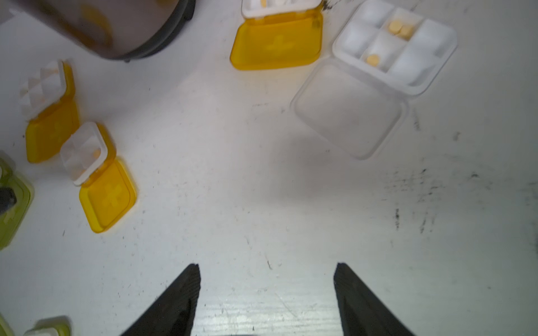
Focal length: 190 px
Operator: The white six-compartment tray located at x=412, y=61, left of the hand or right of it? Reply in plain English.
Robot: That's right.
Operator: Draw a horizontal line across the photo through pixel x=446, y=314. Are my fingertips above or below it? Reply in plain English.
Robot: The fingertips appear above pixel x=446, y=314 in the photo.
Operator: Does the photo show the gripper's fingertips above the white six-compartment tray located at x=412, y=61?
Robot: No.
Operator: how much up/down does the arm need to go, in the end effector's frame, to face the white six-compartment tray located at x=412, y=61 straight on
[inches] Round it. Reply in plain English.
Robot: About 4 inches up.
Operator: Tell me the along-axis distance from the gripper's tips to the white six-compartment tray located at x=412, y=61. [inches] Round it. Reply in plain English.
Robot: That'd be 5 inches.
